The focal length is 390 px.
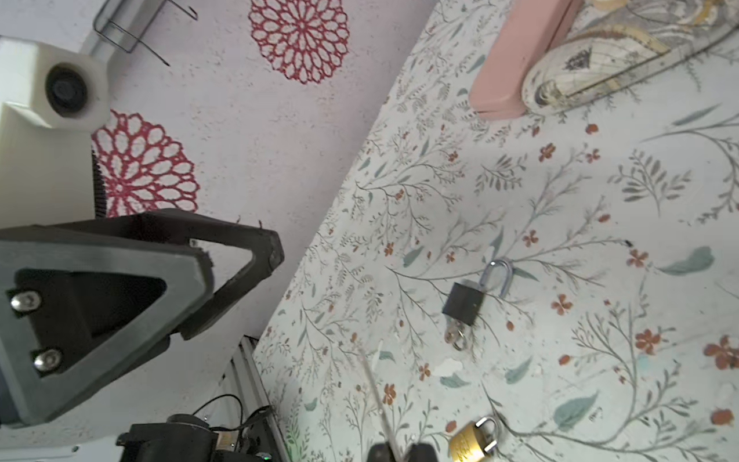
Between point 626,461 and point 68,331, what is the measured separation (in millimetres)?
262

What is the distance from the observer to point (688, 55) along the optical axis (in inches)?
9.94

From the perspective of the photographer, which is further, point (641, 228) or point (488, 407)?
point (488, 407)

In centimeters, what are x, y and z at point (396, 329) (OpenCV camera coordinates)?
(2.9, 9.4, 39.0)

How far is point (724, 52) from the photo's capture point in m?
0.243

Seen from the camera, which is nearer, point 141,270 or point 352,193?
point 141,270

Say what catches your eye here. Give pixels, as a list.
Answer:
- key (381,407)

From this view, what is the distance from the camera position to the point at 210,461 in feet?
1.265

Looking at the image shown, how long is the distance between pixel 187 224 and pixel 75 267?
0.061m

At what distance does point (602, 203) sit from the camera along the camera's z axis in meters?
0.268

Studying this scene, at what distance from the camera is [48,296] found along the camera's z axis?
15.2cm

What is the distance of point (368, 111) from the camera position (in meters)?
0.758

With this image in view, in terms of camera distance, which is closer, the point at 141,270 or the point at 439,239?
the point at 141,270

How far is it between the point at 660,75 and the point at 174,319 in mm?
343

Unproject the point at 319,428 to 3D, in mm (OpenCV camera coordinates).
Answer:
(-52, 201, 423)

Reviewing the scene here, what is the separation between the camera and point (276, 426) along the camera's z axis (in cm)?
49.4

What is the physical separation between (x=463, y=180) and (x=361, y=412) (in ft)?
0.802

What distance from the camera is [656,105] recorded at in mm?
266
